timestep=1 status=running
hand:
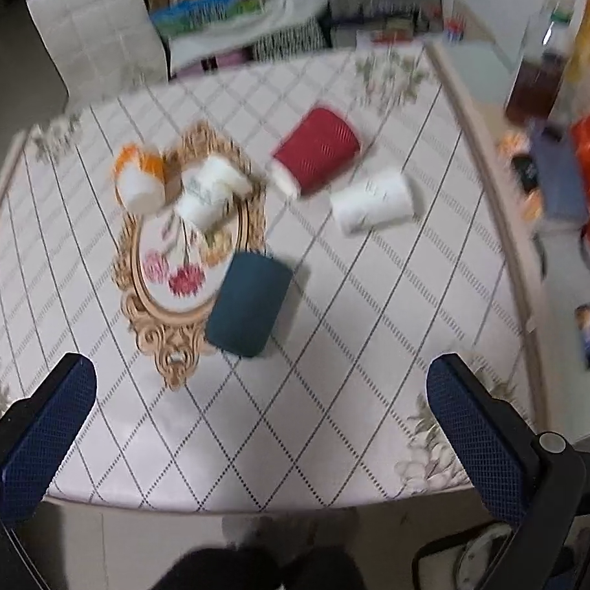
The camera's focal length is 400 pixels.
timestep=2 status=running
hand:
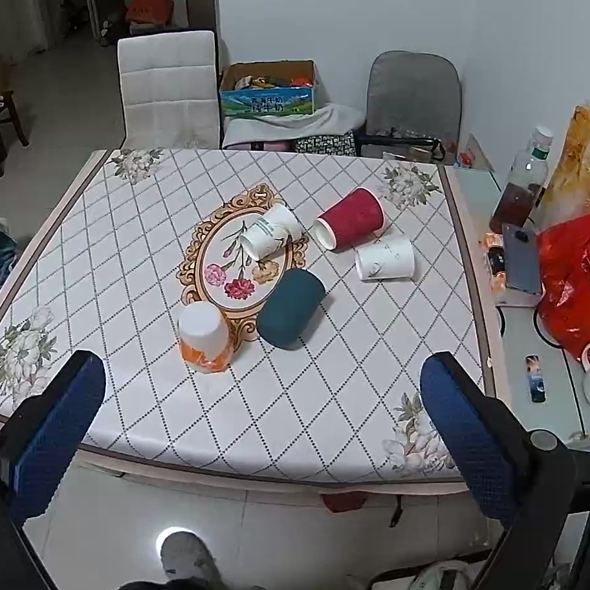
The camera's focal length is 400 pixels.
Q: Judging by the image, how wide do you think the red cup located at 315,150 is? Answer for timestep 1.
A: My estimate is 0.086 m.
